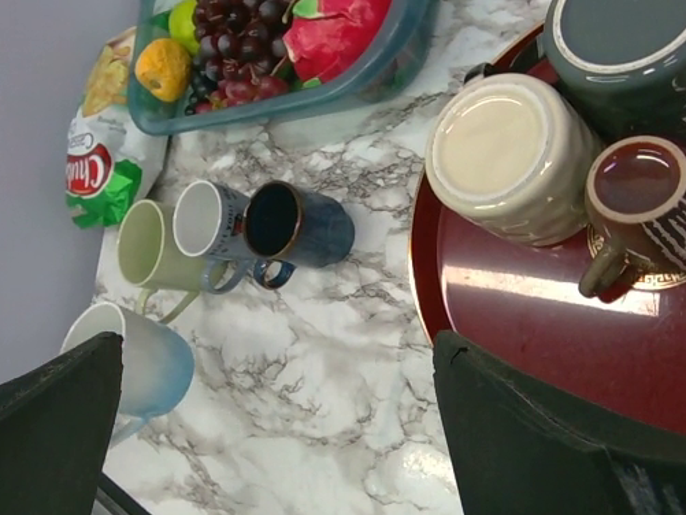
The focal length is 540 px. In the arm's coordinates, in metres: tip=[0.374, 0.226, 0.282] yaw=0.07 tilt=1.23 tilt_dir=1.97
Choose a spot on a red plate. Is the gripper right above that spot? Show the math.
Red plate: pixel (645, 354)
Where the gripper would land: (565, 372)
Error right in the picture ≈ 0.045 m
Error up in the picture ≈ 0.009 m
Picture right, in the arm's axes = (cos(yaw), sin(yaw)) = (cos(0.07), sin(0.07)) = (0.998, 0.070)
Picture up, in the arm's axes = (-sin(yaw), cos(yaw)) = (-0.070, 0.998)
Move = error right × picture right + error up × picture up = 0.045 × (0.998, 0.070) + 0.009 × (-0.070, 0.998) = (0.044, 0.012) m
Target = tip + move = (0.374, 0.226) + (0.044, 0.012) = (0.418, 0.238) m
Length of the move = √(0.044² + 0.012²) = 0.046 m
Lined up (within 0.02 m)? 0.046 ≥ 0.02, so no
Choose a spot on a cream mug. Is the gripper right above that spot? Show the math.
Cream mug: pixel (511, 154)
Where the gripper would land: (565, 372)
Error right in the picture ≈ 0.012 m (as if seen from straight overhead; perspective puts the point's pixel left of the landing spot)
Error up in the picture ≈ 0.113 m
Picture right, in the arm's axes = (cos(yaw), sin(yaw)) = (cos(0.07), sin(0.07)) = (0.998, 0.070)
Picture up, in the arm's axes = (-sin(yaw), cos(yaw)) = (-0.070, 0.998)
Move = error right × picture right + error up × picture up = 0.012 × (0.998, 0.070) + 0.113 × (-0.070, 0.998) = (0.004, 0.114) m
Target = tip + move = (0.374, 0.226) + (0.004, 0.114) = (0.378, 0.340) m
Length of the move = √(0.004² + 0.114²) = 0.114 m
Lined up (within 0.02 m)? 0.114 ≥ 0.02, so no
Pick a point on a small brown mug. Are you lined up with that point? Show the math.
Small brown mug: pixel (657, 196)
Where the gripper would land: (565, 372)
Error right in the picture ≈ 0.074 m
Error up in the picture ≈ 0.072 m
Picture right, in the arm's axes = (cos(yaw), sin(yaw)) = (cos(0.07), sin(0.07)) = (0.998, 0.070)
Picture up, in the arm's axes = (-sin(yaw), cos(yaw)) = (-0.070, 0.998)
Move = error right × picture right + error up × picture up = 0.074 × (0.998, 0.070) + 0.072 × (-0.070, 0.998) = (0.069, 0.077) m
Target = tip + move = (0.374, 0.226) + (0.069, 0.077) = (0.443, 0.303) m
Length of the move = √(0.069² + 0.077²) = 0.103 m
Lined up (within 0.02 m)? 0.103 ≥ 0.02, so no
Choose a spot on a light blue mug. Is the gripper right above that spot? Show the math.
Light blue mug: pixel (155, 354)
Where the gripper would land: (565, 372)
Error right in the picture ≈ -0.296 m
Error up in the picture ≈ 0.025 m
Picture right, in the arm's axes = (cos(yaw), sin(yaw)) = (cos(0.07), sin(0.07)) = (0.998, 0.070)
Picture up, in the arm's axes = (-sin(yaw), cos(yaw)) = (-0.070, 0.998)
Move = error right × picture right + error up × picture up = -0.296 × (0.998, 0.070) + 0.025 × (-0.070, 0.998) = (-0.297, 0.004) m
Target = tip + move = (0.374, 0.226) + (-0.297, 0.004) = (0.077, 0.230) m
Length of the move = √((-0.297)² + 0.004²) = 0.297 m
Lined up (within 0.02 m)? 0.297 ≥ 0.02, so no
